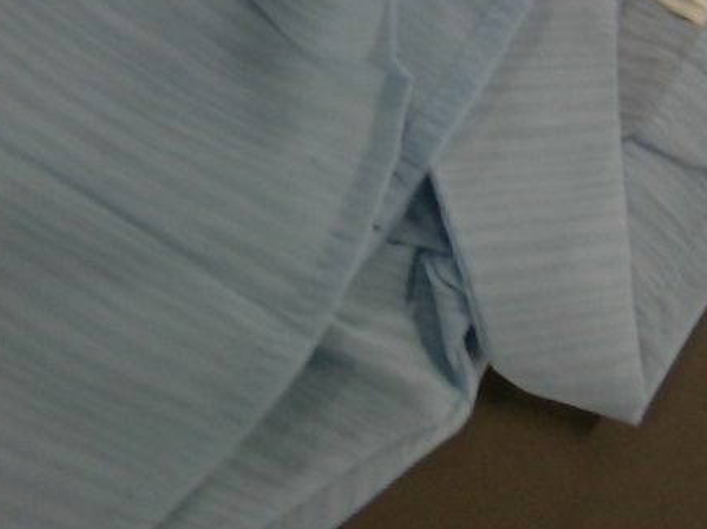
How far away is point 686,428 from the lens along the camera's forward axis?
19.3 centimetres

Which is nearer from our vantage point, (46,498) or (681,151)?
(46,498)

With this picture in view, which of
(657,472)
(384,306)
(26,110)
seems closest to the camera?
(26,110)

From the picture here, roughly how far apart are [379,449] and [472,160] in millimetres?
69

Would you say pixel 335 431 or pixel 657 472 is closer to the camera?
pixel 335 431

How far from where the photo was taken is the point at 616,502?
0.614ft

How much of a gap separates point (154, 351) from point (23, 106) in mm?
55

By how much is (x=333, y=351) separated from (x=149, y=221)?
0.05 metres

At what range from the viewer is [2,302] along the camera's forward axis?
0.15 metres

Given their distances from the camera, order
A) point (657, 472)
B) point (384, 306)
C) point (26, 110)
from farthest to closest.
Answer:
1. point (657, 472)
2. point (384, 306)
3. point (26, 110)

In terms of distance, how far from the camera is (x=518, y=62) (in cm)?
18.1

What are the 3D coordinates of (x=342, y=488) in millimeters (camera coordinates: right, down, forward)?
(-2, 49, 169)

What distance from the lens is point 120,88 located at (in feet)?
0.51

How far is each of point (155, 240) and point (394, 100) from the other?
6.1 centimetres

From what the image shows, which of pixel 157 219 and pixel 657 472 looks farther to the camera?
pixel 657 472

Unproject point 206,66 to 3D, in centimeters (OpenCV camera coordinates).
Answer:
(-3.1, -4.3, 16.0)

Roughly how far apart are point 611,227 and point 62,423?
131 millimetres

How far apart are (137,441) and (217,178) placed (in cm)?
5.5

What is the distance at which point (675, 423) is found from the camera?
192mm

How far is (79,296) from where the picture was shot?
15.2cm

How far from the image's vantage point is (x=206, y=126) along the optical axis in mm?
159

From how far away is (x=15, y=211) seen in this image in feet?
0.49

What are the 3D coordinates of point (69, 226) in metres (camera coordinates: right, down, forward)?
(-0.056, -0.008, 0.151)
